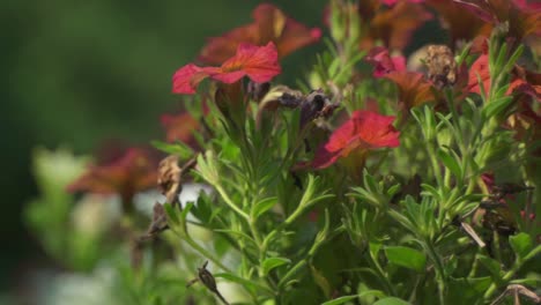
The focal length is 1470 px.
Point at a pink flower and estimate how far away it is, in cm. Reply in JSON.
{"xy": [231, 68], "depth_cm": 65.9}
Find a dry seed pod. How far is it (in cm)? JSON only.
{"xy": [441, 65], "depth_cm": 64.2}
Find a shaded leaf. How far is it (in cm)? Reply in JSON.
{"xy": [406, 258], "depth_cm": 63.3}
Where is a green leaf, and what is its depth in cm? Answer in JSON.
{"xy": [239, 281], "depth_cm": 66.1}
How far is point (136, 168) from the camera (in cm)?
87.6
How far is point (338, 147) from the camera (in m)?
0.67
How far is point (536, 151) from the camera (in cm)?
67.4
